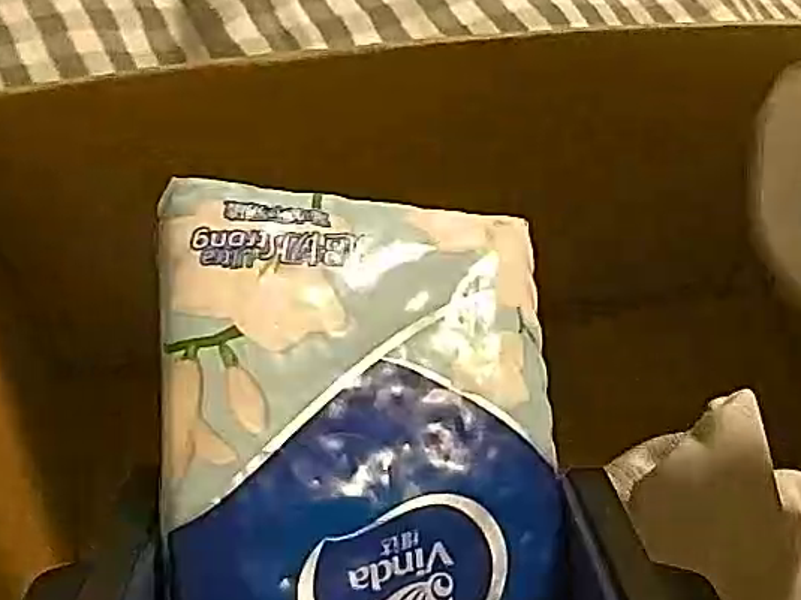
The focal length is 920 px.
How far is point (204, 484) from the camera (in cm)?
9.8
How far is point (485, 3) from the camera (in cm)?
33.3
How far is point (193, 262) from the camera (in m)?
0.109
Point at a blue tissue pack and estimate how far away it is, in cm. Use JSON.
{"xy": [360, 512], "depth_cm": 9.8}
